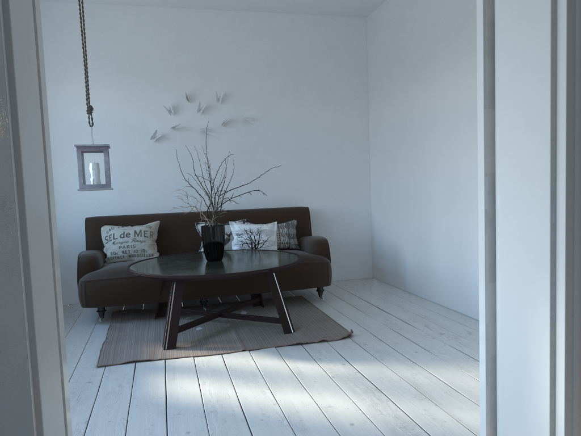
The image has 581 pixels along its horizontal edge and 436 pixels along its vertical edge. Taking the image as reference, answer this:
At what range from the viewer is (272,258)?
388 centimetres

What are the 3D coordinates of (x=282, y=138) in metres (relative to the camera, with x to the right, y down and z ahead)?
(-0.08, -0.92, 5.22)

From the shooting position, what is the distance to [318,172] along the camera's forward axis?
17.5 ft

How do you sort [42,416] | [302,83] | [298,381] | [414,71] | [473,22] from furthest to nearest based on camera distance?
[302,83], [414,71], [473,22], [298,381], [42,416]

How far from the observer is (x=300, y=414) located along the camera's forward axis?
2306mm

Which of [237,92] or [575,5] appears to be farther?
[237,92]

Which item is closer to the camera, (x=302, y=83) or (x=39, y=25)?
(x=39, y=25)

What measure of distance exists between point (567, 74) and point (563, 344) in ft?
2.34

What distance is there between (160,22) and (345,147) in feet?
7.29

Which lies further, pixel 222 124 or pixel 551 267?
pixel 222 124

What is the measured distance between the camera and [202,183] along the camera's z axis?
505cm

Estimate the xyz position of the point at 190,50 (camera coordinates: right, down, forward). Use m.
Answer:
(-0.98, -1.73, 4.93)

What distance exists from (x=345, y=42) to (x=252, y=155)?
157 cm

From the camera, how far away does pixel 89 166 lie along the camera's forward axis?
350cm

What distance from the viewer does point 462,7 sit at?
146 inches

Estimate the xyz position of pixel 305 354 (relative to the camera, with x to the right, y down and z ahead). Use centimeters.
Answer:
(9, 79, 312)

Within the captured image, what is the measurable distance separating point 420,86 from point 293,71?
1.44m

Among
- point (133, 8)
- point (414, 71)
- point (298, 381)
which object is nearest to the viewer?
point (298, 381)

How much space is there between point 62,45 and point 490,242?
4.43m

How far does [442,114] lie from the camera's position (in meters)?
4.06

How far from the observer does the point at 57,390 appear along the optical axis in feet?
4.01

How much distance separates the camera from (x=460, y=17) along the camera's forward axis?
3738 mm

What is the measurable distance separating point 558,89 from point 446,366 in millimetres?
1901
